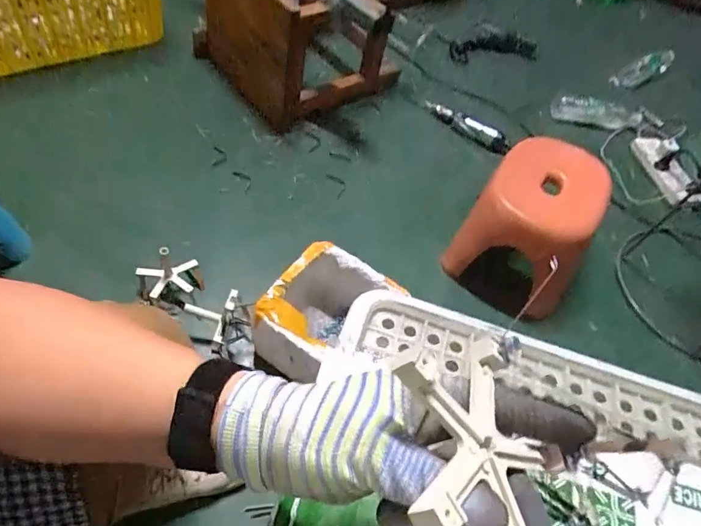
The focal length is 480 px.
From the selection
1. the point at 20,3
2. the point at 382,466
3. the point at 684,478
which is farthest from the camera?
the point at 20,3

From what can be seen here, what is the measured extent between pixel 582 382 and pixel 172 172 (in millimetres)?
1081

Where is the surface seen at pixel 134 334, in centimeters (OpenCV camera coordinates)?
(-13.3, 4.4, 28.2)

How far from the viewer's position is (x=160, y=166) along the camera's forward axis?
1.218 m

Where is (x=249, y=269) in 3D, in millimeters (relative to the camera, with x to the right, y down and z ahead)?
(-297, 22, 1381)

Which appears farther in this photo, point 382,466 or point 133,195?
point 133,195

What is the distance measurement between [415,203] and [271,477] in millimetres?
1107

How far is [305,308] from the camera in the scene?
88.4 centimetres

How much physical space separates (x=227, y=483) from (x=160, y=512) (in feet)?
0.363

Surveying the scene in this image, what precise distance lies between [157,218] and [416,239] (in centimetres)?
71.7

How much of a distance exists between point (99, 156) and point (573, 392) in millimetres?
1199

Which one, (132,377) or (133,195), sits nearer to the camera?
(132,377)

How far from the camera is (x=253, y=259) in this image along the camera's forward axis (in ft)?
4.463

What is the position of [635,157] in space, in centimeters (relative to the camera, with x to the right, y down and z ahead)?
(70.9, -26.2, 128.1)

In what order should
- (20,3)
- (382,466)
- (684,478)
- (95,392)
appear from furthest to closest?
(20,3) → (684,478) → (95,392) → (382,466)

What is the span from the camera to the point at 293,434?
9.01 inches

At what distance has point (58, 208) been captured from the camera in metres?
1.285

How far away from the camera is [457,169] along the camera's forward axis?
4.168 ft

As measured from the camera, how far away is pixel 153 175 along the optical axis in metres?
1.233

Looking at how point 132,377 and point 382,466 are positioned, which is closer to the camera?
point 382,466

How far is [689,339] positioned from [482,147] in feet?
1.998

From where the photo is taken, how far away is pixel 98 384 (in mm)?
264

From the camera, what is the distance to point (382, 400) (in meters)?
0.235
